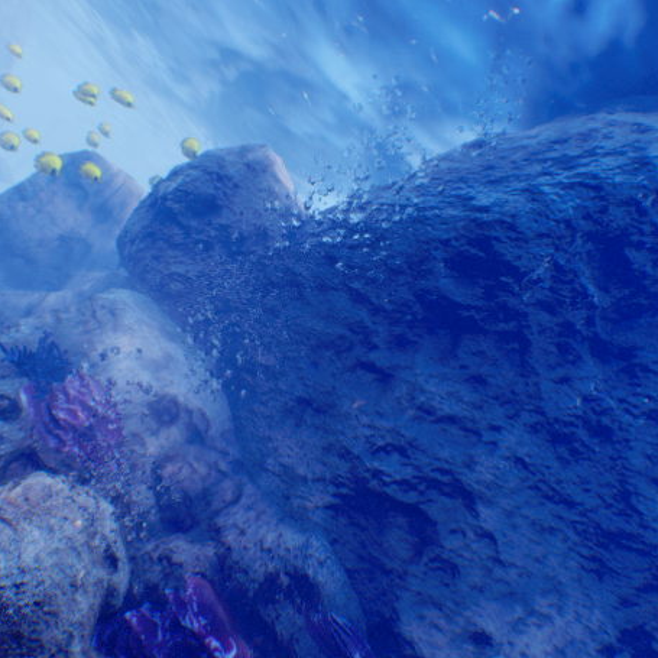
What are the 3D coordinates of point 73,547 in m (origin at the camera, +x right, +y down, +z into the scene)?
(-2.17, 1.82, 3.95)

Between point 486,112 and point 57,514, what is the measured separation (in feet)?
35.3

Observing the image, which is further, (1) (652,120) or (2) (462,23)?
(2) (462,23)

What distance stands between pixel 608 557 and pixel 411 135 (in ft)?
35.4

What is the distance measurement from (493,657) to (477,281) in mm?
4421

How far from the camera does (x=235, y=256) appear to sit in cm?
782

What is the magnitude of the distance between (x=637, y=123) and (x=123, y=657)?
9179mm

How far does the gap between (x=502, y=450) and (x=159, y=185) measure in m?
7.39

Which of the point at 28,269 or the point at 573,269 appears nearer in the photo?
the point at 573,269

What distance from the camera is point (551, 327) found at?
6625 millimetres

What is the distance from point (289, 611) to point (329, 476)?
1.57 meters

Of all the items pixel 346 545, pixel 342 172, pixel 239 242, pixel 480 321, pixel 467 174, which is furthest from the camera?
pixel 342 172

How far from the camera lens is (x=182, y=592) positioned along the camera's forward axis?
4999mm

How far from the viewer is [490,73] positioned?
924cm

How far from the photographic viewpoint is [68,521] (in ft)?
13.4

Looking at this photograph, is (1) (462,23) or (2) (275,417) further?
(1) (462,23)

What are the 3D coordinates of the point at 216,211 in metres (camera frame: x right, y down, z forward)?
(-2.07, -2.16, 8.15)

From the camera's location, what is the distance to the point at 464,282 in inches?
270

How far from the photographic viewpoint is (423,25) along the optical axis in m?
9.32

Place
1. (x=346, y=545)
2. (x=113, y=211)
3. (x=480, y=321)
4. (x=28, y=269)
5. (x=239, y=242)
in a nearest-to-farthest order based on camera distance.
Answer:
(x=346, y=545) < (x=480, y=321) < (x=239, y=242) < (x=28, y=269) < (x=113, y=211)

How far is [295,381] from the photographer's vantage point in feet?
24.1

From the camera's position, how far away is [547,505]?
627 centimetres

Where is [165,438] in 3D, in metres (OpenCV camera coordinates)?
(-2.32, 1.52, 6.55)
